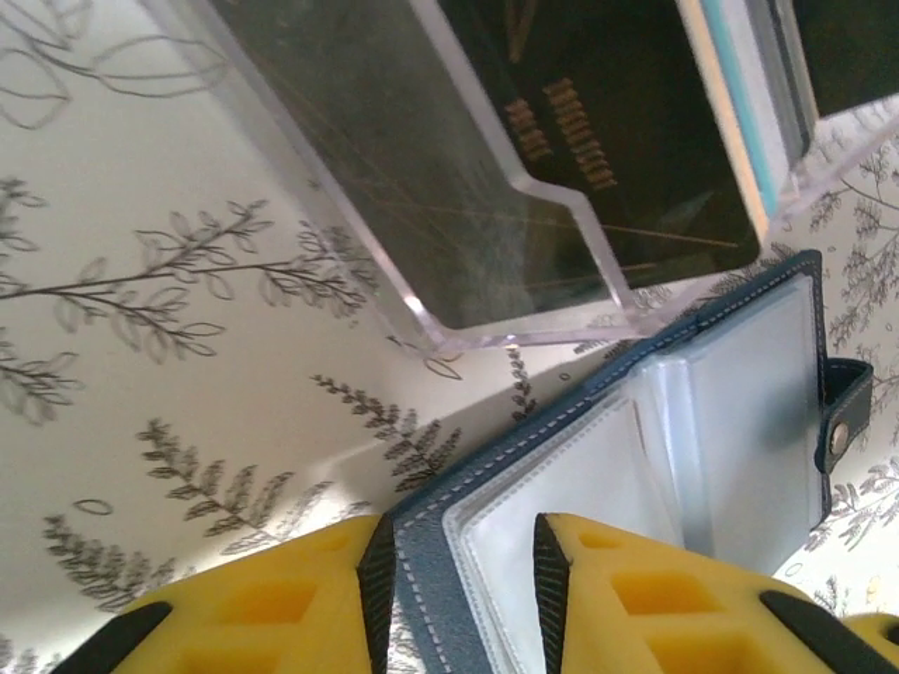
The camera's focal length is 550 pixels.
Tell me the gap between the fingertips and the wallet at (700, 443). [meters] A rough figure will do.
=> 0.08
